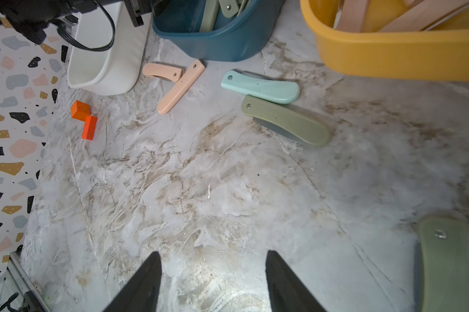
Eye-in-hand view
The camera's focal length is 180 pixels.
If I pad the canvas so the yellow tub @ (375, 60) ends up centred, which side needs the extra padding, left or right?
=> right
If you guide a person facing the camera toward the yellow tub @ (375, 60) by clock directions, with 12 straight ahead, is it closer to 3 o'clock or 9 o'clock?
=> 9 o'clock
